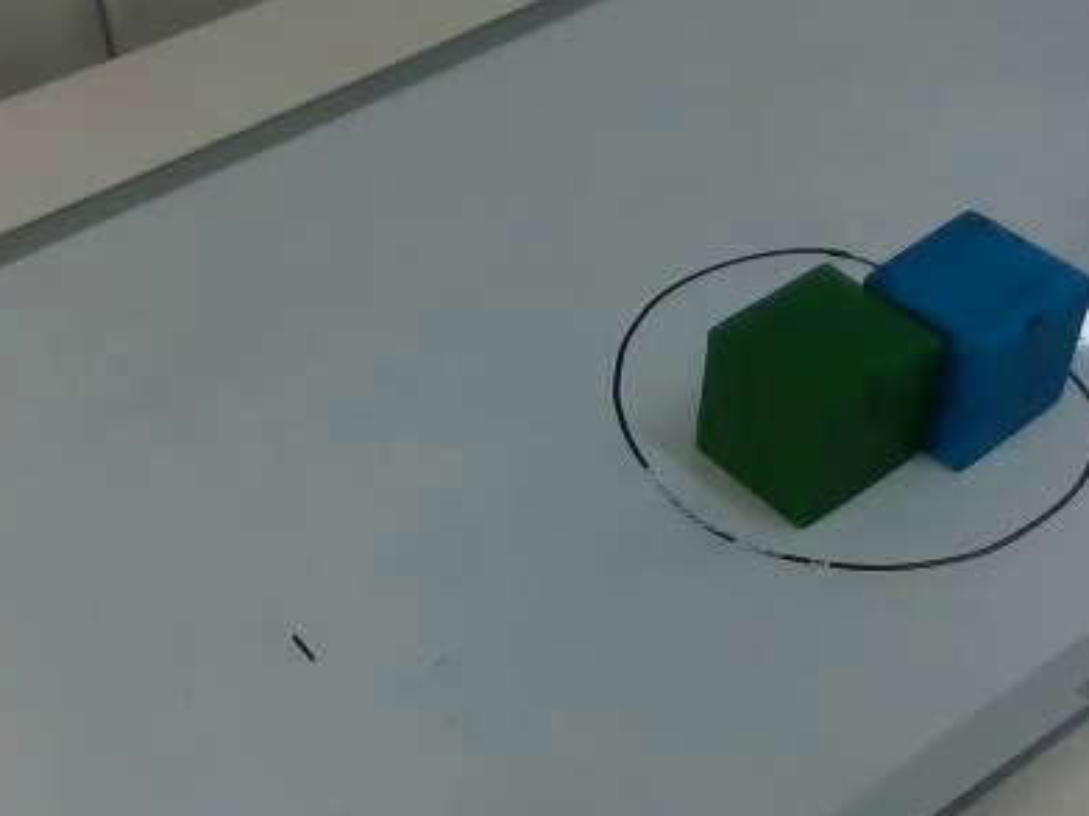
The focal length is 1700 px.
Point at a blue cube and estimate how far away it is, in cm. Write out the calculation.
Pixel: (984, 332)
Opposite edges: (925, 235), (1040, 413)
Size in pixels = √((1040 - 925)² + (413 - 235)²) = 212 px
Actual size ≈ 6.7 cm
Depth = focal length · actual size / size in pixels = 1700 · 6.7 / 212 = 53.7 cm
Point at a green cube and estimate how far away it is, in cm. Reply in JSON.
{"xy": [817, 396], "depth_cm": 49.7}
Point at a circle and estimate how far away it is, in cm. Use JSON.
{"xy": [686, 497], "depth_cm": 53.8}
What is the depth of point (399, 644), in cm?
50.3
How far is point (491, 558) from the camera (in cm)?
52.4
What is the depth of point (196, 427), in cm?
56.8
